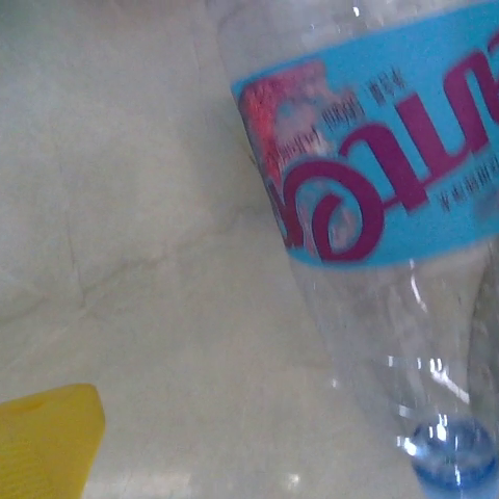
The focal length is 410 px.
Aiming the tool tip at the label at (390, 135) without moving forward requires 17 millimeters to the right and 57 millimeters up.
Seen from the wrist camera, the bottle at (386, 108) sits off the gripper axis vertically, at 62 millimeters up.
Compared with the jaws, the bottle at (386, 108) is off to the right.
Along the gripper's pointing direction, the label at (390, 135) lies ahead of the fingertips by 15 millimeters.
